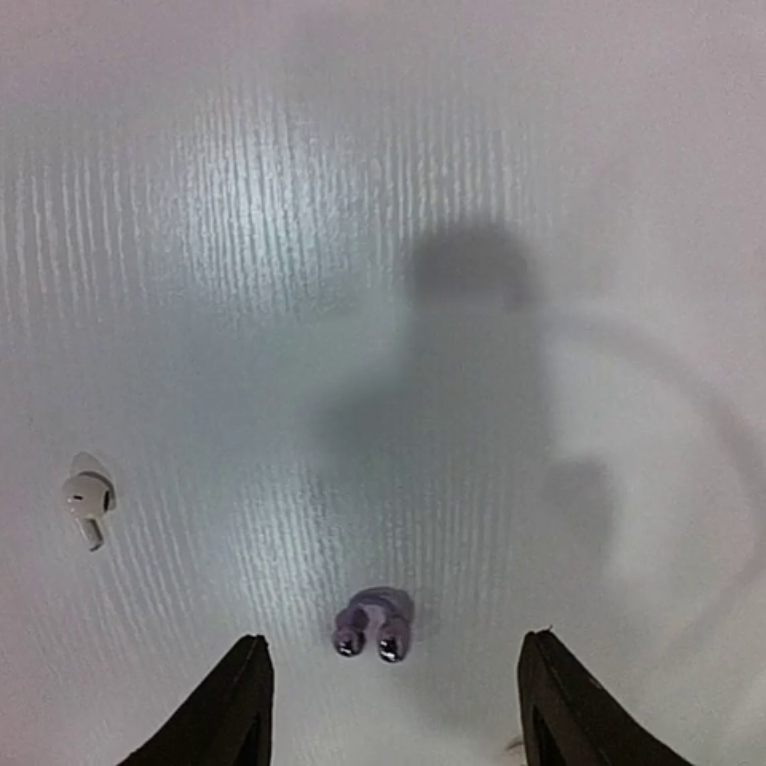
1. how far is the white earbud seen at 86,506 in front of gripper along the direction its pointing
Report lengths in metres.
0.079 m
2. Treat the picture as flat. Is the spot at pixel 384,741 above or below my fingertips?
below
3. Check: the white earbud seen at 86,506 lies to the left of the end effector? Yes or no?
yes
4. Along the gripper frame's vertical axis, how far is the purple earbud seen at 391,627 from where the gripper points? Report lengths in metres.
down 0.076 m
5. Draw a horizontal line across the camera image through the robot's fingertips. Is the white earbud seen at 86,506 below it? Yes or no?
no
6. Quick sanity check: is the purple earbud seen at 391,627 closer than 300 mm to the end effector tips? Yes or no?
yes
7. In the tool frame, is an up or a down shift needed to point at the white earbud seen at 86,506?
down
